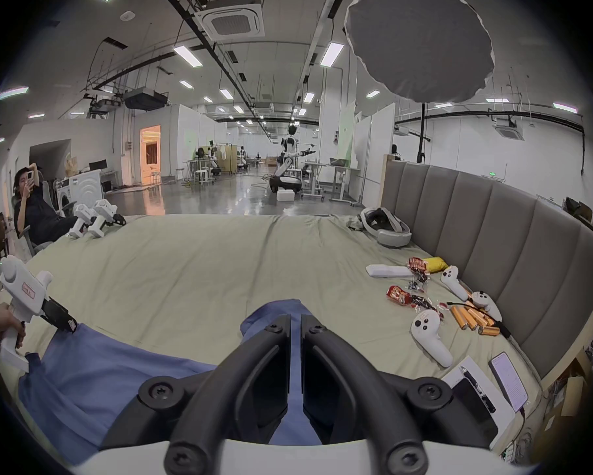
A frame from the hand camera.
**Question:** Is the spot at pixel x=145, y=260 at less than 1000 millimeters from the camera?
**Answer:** Yep

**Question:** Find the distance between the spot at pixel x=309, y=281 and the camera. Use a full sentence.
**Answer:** Relative to the camera, the spot at pixel x=309, y=281 sits at a depth of 465 millimeters.

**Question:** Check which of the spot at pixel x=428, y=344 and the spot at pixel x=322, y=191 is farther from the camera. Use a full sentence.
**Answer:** Comparing the spot at pixel x=322, y=191 and the spot at pixel x=428, y=344, the more distant object is the spot at pixel x=322, y=191.

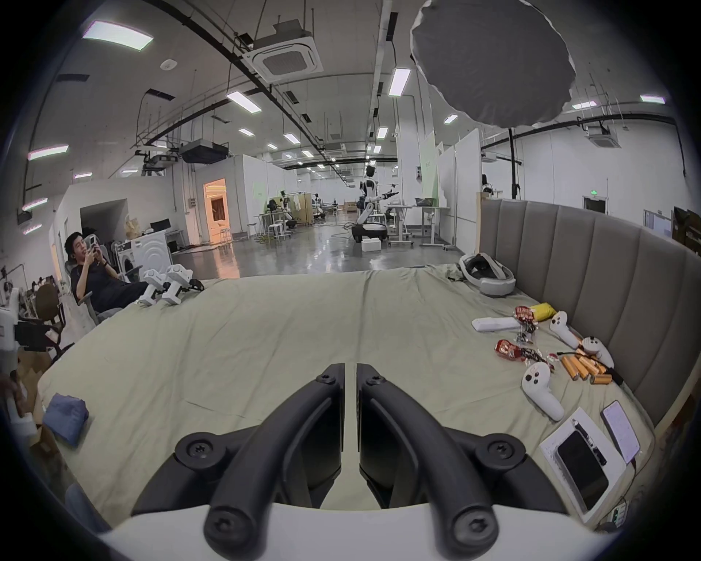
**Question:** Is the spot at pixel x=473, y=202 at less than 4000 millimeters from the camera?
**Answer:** Yep

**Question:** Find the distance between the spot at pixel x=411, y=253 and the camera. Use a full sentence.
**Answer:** Relative to the camera, the spot at pixel x=411, y=253 sits at a depth of 3289 millimeters.

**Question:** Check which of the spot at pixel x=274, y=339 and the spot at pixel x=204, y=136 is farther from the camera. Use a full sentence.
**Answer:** Comparing the spot at pixel x=204, y=136 and the spot at pixel x=274, y=339, the more distant object is the spot at pixel x=204, y=136.

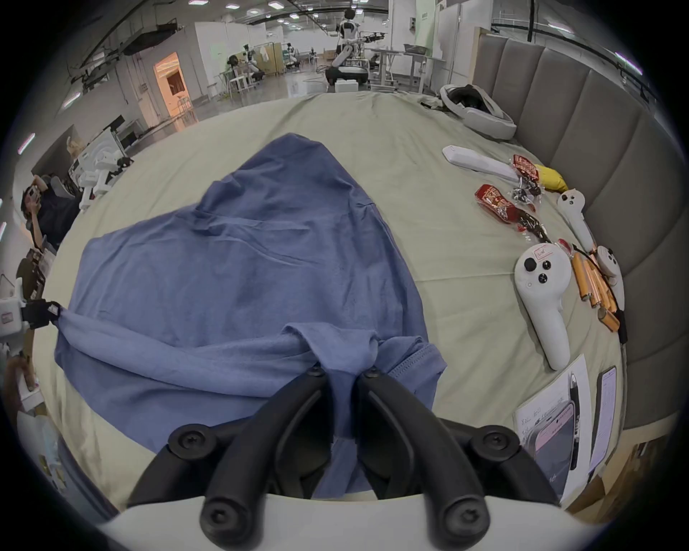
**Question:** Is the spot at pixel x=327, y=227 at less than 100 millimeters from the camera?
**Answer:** Nope

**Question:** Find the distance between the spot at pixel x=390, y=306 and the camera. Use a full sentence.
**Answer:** Relative to the camera, the spot at pixel x=390, y=306 sits at a depth of 159 millimeters.

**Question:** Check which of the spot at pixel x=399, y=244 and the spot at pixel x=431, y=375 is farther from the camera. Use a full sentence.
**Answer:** Comparing the spot at pixel x=431, y=375 and the spot at pixel x=399, y=244, the more distant object is the spot at pixel x=399, y=244.

